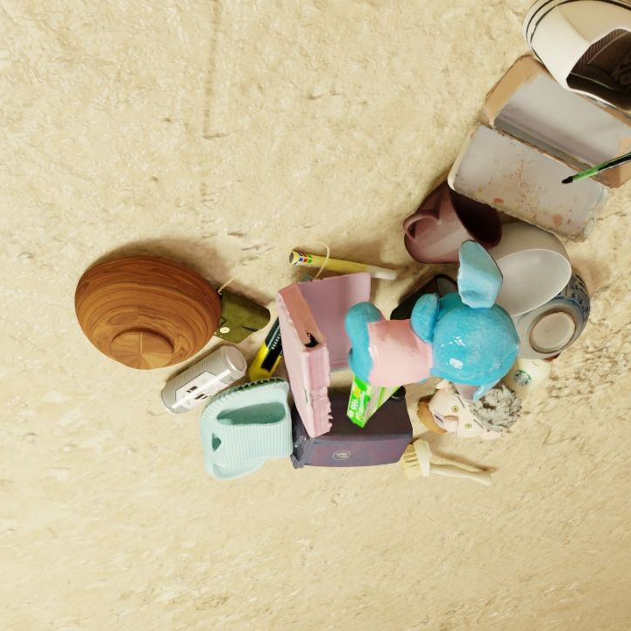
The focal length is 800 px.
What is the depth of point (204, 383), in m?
0.95
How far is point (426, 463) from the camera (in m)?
1.33
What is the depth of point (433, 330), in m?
0.82
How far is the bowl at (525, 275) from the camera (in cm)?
95.2
